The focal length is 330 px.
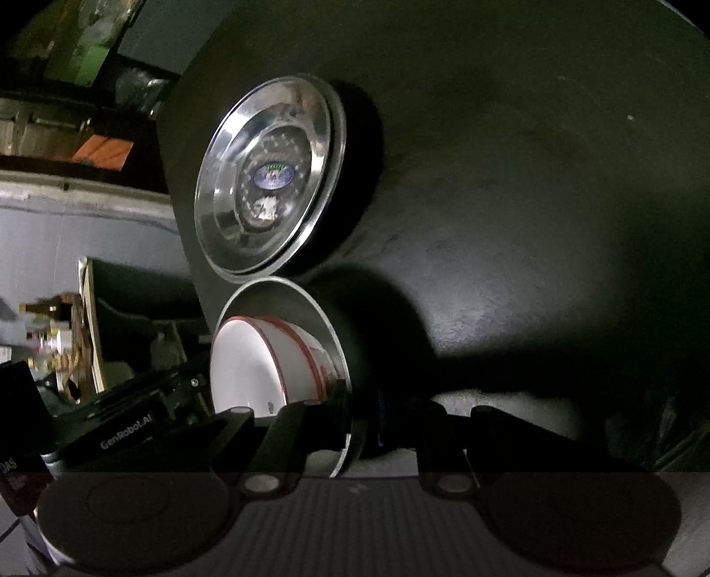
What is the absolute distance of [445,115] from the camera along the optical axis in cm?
15.7

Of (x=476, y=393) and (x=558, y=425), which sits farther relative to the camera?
(x=476, y=393)

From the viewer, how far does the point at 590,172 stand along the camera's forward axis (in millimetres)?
115

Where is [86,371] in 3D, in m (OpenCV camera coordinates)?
(-0.803, 0.185, 0.710)

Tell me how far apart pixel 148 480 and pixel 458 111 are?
0.202 metres

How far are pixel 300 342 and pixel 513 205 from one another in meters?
0.119

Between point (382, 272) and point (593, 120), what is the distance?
14.3 centimetres

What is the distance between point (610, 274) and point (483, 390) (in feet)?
0.269

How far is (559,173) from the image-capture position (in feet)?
0.407

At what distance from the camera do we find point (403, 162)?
0.173m

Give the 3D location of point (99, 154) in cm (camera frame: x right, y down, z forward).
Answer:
(-130.8, -77.6, 112.9)

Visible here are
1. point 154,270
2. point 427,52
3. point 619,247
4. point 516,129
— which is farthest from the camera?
point 154,270

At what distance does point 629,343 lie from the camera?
0.107m

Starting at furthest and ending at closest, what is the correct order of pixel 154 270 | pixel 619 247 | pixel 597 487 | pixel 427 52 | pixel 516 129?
1. pixel 154 270
2. pixel 427 52
3. pixel 516 129
4. pixel 619 247
5. pixel 597 487

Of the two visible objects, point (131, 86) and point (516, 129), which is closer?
point (516, 129)

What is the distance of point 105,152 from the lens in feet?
3.752

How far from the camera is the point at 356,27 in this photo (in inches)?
7.60

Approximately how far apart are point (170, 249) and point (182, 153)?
78.9 cm

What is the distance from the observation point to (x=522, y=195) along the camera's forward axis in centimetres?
13.6

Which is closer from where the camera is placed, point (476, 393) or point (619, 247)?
point (619, 247)

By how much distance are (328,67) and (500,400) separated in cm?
26.0

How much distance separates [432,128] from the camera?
0.530 feet

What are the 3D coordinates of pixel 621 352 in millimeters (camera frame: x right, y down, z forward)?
(115, 19, 109)
